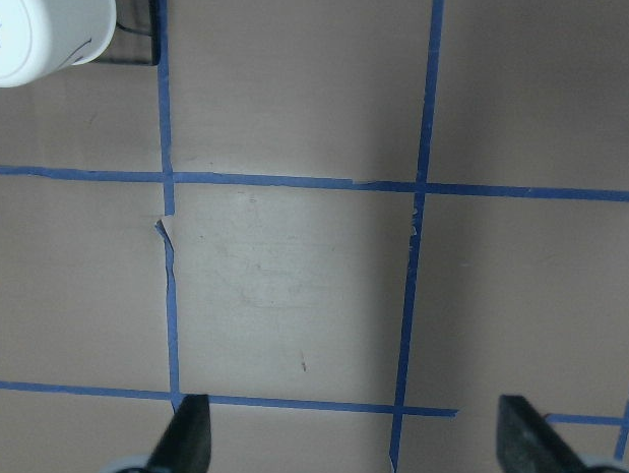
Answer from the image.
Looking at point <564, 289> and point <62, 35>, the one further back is point <564, 289>.
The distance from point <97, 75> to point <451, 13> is 32.2 cm.
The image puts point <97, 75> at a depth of 43.2 cm.
